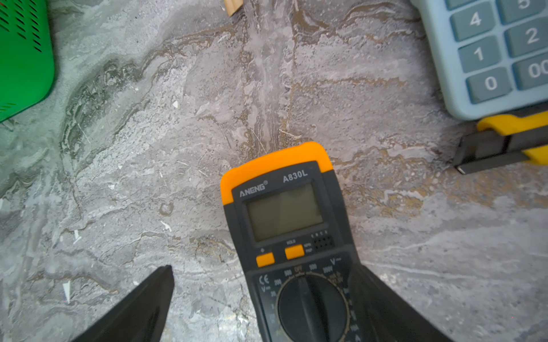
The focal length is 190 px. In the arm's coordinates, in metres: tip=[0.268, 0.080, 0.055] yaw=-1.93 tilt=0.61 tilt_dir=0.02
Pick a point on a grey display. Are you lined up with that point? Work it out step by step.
Grey display: pixel (284, 213)
Spot straight below the gripper: (271, 265)
Gap right in the image ≈ 0.007 m
Gap up in the image ≈ 0.028 m
Image right, in the arm's axes = (cos(yaw), sin(yaw)) = (cos(-1.93), sin(-1.93)) = (-0.352, -0.936)
Image up, in the arm's axes = (-sin(yaw), cos(yaw)) = (0.936, -0.352)
Move = gap right · image right + gap up · image up = 0.007 · (-0.352, -0.936) + 0.028 · (0.936, -0.352) = (0.024, -0.016) m
New position = tip + move = (0.268, 0.080) + (0.024, -0.016) = (0.292, 0.064) m
Length of the move = √(0.024² + (-0.016)²) = 0.029 m
Lined up (within 0.02 m)? 0.029 ≥ 0.02, so no
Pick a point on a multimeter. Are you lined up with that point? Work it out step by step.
Multimeter: pixel (282, 195)
Spot straight below the gripper: (271, 265)
Gap right in the image ≈ 0.007 m
Gap up in the image ≈ 0.038 m
Image right, in the arm's axes = (cos(yaw), sin(yaw)) = (cos(-1.93), sin(-1.93)) = (-0.352, -0.936)
Image up, in the arm's axes = (-sin(yaw), cos(yaw)) = (0.936, -0.352)
Move = gap right · image right + gap up · image up = 0.007 · (-0.352, -0.936) + 0.038 · (0.936, -0.352) = (0.033, -0.020) m
New position = tip + move = (0.268, 0.080) + (0.033, -0.020) = (0.301, 0.060) m
Length of the move = √(0.033² + (-0.020)²) = 0.039 m
Lined up (within 0.02 m)? 0.039 ≥ 0.02, so no
